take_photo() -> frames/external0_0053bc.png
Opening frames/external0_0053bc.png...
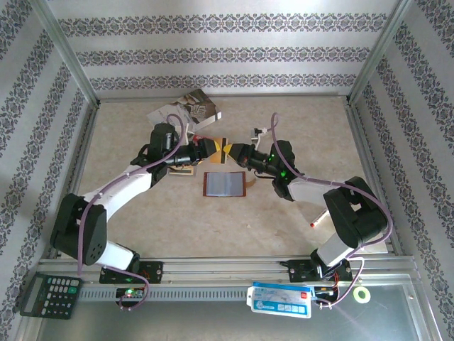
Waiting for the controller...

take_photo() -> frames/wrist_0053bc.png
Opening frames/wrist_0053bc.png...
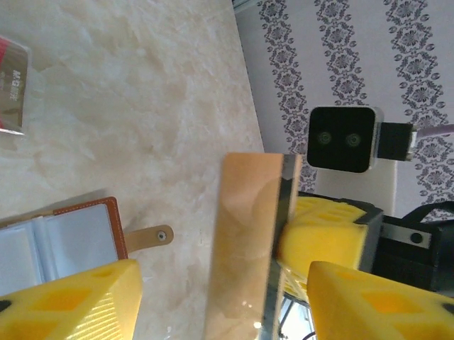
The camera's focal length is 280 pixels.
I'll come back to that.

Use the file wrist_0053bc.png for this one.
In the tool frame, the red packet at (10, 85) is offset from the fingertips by 7 in left, 1 in up and 6 in forward.
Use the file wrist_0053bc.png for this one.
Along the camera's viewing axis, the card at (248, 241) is 4 in out.
